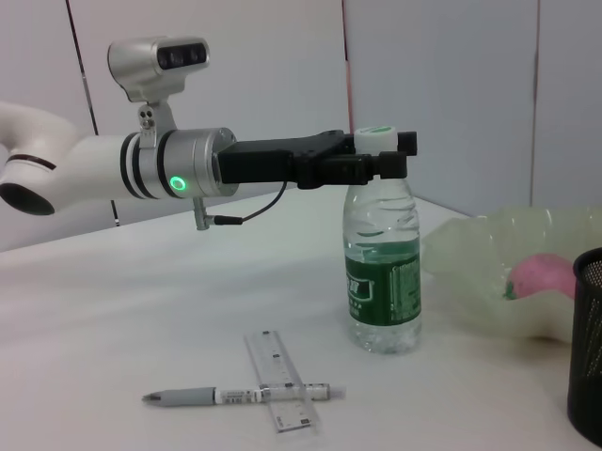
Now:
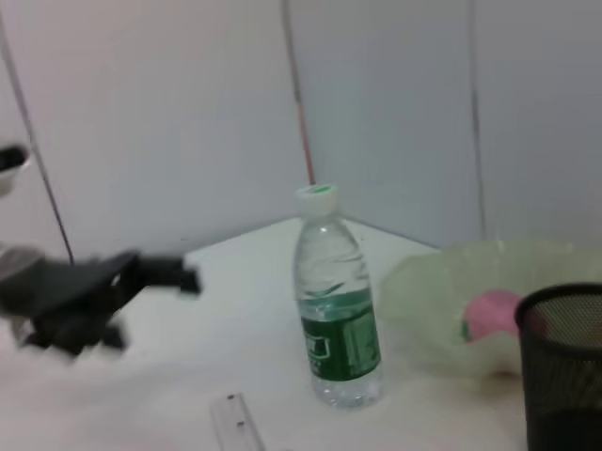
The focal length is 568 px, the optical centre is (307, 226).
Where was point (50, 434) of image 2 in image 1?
[90, 351]
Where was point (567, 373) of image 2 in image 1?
out of view
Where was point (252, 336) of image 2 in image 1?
[289, 282]
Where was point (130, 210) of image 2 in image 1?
hidden
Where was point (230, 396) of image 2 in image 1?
[266, 332]
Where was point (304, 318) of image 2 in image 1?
[350, 259]
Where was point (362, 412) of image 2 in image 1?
[398, 359]
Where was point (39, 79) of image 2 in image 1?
[99, 12]
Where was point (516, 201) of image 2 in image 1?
[572, 172]
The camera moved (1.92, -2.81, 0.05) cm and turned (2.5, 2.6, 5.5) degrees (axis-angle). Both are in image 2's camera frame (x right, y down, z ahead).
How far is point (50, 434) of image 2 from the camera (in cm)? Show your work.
Same point in image 1: (90, 351)
Lens distortion: small
With the camera's turn undone = (90, 351) rotated by (-2.5, -2.6, -5.5) degrees = (72, 402)
Parallax in y = 402 - 434 = -32 px
Pixels from centre = 402 - 226 = 176 px
Depth = (focal length * move down - pixels from centre * move ahead) / parallax = (568 * (-2.81) - 176 * 0.05) / (-32) = (-1596.08 - 8.8) / (-32) = -1604.88 / (-32) = 50.2 cm
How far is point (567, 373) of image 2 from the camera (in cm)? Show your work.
Same point in image 1: out of view, so can't triangulate
Depth by eye: about 31.6 cm
